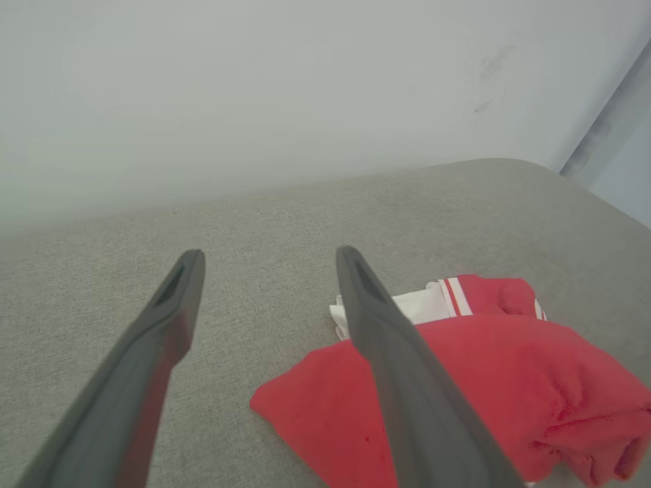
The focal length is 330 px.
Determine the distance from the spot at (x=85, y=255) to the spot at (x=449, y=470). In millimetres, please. 337
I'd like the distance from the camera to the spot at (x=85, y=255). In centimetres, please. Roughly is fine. 28
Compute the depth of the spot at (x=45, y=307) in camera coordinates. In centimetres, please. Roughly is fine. 24
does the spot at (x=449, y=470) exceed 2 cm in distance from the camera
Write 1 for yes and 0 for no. 1
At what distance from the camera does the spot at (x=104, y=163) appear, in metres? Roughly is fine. 0.44
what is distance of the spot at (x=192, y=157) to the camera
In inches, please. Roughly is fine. 20
